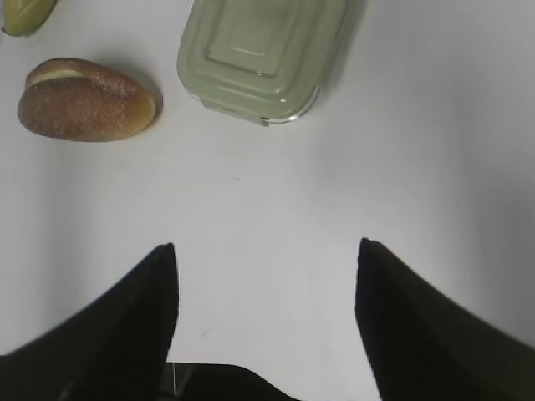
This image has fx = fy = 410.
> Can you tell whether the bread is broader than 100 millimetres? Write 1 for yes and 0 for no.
0
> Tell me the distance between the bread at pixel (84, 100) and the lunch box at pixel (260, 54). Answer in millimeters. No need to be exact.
Roughly 136 millimetres in a straight line.
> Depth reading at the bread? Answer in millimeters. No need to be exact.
Estimated at 299 millimetres.
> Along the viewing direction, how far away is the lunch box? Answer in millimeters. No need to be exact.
Somewhere near 258 millimetres.
